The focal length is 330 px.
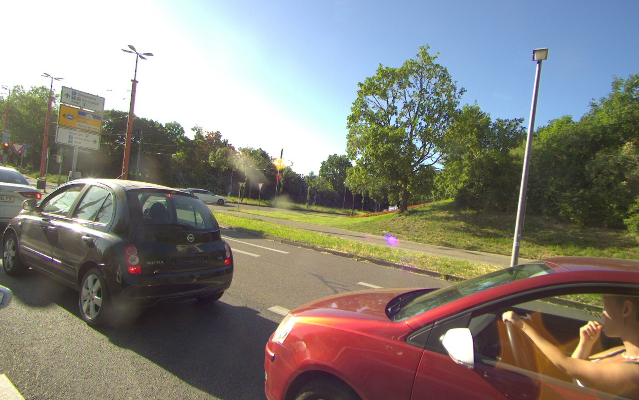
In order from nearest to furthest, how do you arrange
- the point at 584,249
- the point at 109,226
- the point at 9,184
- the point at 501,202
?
the point at 109,226 < the point at 9,184 < the point at 584,249 < the point at 501,202

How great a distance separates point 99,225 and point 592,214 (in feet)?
67.7

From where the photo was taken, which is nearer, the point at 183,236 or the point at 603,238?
the point at 183,236

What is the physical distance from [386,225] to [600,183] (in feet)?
37.8

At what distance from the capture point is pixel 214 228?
4366mm

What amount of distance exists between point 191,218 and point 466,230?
1746 centimetres

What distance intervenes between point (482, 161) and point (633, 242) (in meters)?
9.80

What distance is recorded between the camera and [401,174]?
2243cm

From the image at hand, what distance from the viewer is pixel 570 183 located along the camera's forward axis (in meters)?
17.6

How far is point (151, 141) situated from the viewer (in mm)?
63037

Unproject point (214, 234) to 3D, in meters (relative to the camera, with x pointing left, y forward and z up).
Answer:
(1.38, 4.24, -0.32)

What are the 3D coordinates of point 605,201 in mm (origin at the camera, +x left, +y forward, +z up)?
(-14318, 16531, 340)

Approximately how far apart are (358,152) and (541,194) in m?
12.5

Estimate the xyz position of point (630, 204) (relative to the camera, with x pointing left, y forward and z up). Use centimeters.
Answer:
(-1467, 1555, 18)

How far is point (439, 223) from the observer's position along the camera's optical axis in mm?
20170

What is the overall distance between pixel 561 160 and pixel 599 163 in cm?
313

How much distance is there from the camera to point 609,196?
16285mm

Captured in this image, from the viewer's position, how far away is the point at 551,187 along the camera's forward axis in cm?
1796

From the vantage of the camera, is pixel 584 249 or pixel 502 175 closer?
pixel 584 249

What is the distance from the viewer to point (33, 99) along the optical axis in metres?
69.6

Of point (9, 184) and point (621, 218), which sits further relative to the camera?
point (621, 218)

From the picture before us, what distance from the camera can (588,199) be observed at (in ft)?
55.5

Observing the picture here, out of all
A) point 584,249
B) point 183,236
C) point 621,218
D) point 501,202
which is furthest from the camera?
point 501,202
